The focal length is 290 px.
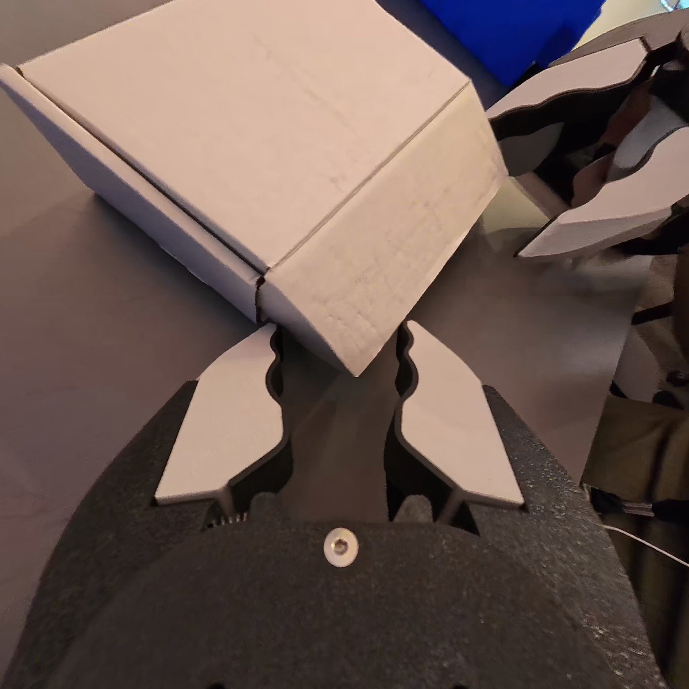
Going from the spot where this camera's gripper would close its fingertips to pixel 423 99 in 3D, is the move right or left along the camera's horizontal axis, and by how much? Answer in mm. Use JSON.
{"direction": "right", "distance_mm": 37}

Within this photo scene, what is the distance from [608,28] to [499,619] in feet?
1.847

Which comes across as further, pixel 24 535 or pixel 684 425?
pixel 684 425

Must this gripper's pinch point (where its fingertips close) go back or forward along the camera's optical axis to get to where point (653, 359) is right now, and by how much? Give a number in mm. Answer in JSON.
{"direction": "forward", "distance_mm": 270}

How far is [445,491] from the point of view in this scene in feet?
0.207

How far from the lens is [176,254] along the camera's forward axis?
5.28 inches

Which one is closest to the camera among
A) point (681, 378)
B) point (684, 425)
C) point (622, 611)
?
point (622, 611)

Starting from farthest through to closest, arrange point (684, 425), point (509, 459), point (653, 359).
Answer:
point (653, 359) > point (684, 425) > point (509, 459)

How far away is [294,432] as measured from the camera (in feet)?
0.480

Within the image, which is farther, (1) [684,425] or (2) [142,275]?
(1) [684,425]

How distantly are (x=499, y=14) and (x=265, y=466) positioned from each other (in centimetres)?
34.3

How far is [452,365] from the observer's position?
10.0 centimetres

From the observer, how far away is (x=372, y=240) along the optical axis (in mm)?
114

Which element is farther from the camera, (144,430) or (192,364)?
(192,364)

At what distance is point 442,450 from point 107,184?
0.153 m

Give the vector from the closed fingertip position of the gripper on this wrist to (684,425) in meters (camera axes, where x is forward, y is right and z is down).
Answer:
(0.088, 0.274, 0.073)

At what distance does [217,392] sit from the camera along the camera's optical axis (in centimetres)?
8.6

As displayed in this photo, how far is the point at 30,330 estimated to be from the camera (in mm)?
123

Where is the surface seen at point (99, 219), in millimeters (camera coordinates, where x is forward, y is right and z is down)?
(139, -118, -60)

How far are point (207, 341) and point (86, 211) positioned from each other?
0.275 ft

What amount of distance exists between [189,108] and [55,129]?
4.4cm

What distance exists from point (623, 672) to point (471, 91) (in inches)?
7.74

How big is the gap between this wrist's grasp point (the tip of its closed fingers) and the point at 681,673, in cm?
27.2

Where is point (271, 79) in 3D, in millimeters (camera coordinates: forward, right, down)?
(115, -29, -105)

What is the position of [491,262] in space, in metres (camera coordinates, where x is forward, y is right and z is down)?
(0.207, 0.106, -0.059)

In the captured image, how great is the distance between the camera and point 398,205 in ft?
0.393

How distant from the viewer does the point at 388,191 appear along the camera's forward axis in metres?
0.117
